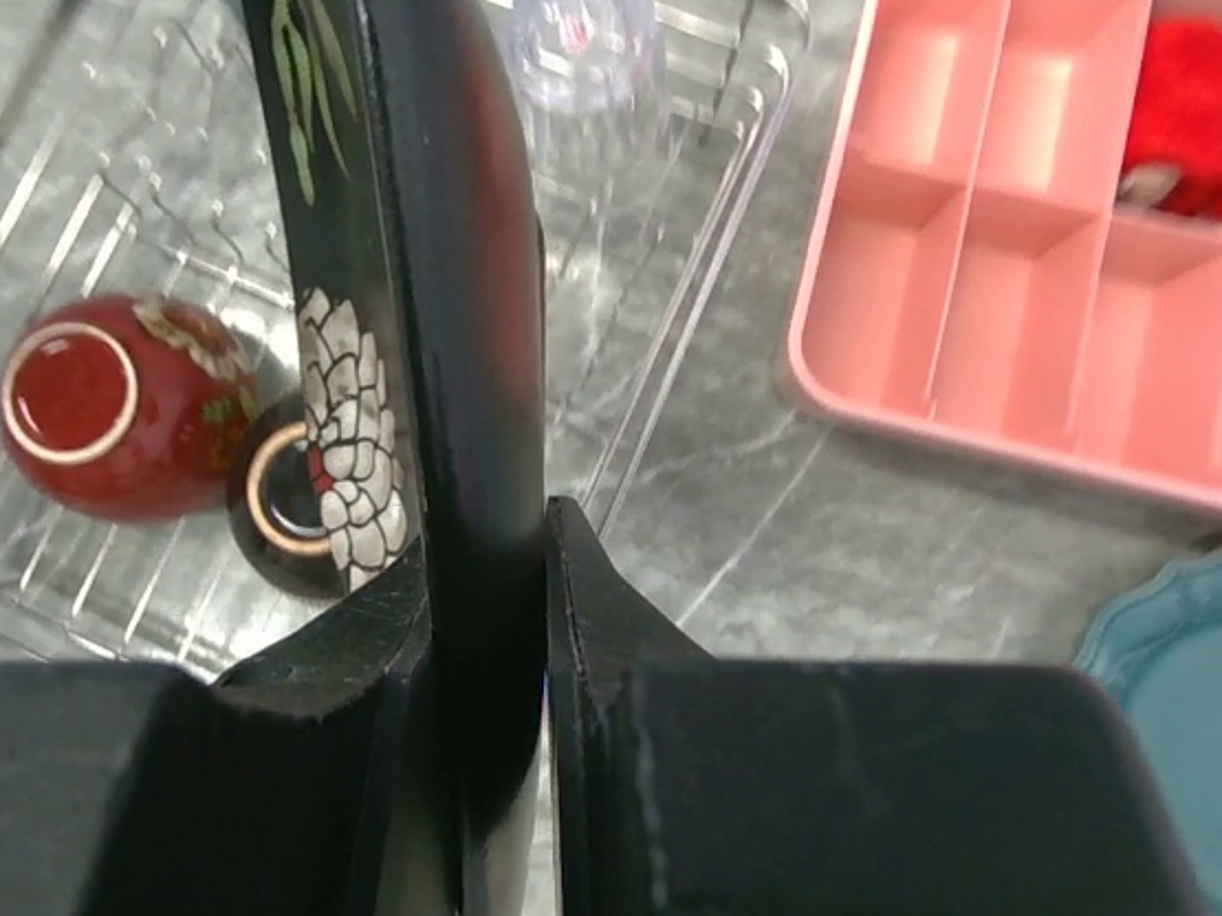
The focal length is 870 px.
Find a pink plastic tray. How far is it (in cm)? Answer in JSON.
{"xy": [1007, 313], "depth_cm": 43.4}
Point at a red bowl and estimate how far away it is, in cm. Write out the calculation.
Pixel: (126, 395)
Endpoints: (127, 296), (127, 520)
Apparent size = 520 - 296 = 224 px
Actual size ≈ 10.1 cm
Depth = focal length * actual size / apparent size = 870 * 10.1 / 224 = 39.2 cm
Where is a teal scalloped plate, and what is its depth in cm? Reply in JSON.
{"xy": [1154, 648], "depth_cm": 39.8}
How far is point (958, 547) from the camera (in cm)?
42.2
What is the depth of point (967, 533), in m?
0.42
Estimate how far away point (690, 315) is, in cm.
44.7
